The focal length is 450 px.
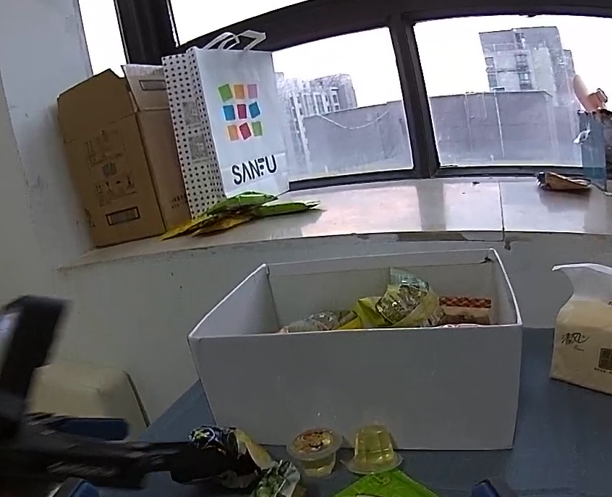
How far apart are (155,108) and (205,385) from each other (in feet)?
2.370

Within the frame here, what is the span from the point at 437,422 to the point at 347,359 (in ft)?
0.310

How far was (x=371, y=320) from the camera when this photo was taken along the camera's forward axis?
481 millimetres

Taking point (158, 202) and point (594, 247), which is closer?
point (594, 247)

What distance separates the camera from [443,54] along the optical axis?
3.296 feet

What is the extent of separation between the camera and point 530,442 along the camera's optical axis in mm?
330

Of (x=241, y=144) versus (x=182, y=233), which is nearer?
(x=182, y=233)

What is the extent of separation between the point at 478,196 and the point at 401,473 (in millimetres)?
573

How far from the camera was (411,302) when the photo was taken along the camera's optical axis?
0.473 meters

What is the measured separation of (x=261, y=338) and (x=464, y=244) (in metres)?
0.317

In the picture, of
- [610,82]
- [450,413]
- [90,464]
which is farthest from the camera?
[610,82]

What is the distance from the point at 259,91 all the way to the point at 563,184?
0.743 metres

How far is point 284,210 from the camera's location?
2.795 feet

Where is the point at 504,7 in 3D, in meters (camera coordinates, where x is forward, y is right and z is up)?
(0.879, 0.466, 0.604)

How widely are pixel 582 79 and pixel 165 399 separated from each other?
117.8cm

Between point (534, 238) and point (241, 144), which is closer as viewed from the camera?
point (534, 238)

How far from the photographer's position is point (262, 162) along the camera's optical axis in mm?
1117

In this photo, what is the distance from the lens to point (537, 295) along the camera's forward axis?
0.526 m

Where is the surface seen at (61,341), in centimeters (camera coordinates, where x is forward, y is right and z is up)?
(98.9, -61.7, -20.8)

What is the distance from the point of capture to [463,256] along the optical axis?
0.499 m

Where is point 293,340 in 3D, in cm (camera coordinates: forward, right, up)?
(35.4, -1.0, -7.4)

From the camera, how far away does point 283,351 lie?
35.9cm

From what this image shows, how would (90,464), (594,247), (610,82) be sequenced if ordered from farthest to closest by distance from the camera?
1. (610,82)
2. (594,247)
3. (90,464)
